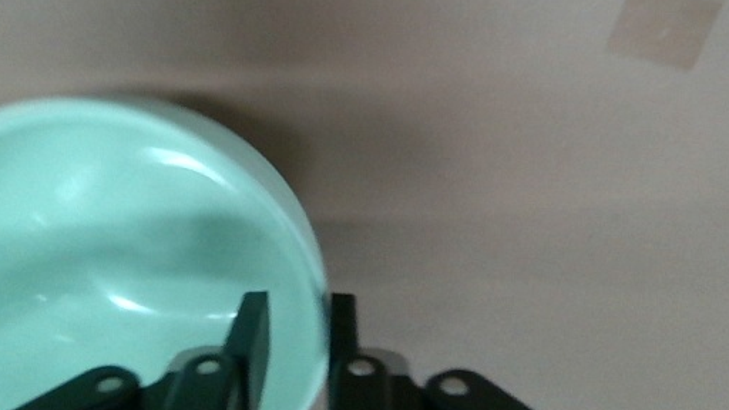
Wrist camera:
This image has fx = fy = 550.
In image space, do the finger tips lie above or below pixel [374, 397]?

Above

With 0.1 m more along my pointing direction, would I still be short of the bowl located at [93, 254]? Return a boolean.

False

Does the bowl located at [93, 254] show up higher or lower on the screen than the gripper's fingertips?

Higher

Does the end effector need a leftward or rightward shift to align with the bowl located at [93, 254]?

Left

